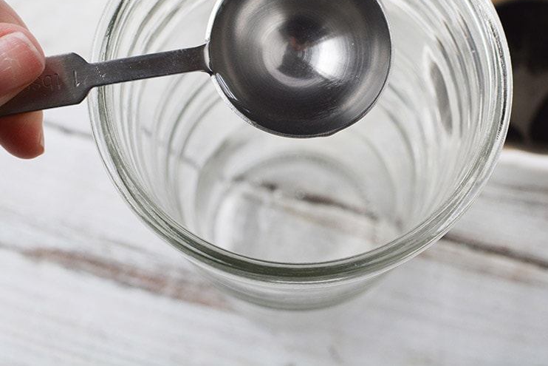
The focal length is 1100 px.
What depth would a depth sensor at the camera report for the spoon bowl at (300, 47)? (in m)
=> 0.265 meters
How far is the spot at pixel (24, 63) from where the picture was taken? (in m)
=> 0.249 meters
Depth estimate for the mason jar rim at (363, 259), please. (in m)
=> 0.240 meters
Given the spot at pixel (237, 62) and the spot at pixel (500, 212), return the one closer to the camera.
=> the spot at pixel (237, 62)
Work out how far the spot at pixel (72, 91) is from the camera's viewpoint. (in m)
=> 0.249 meters
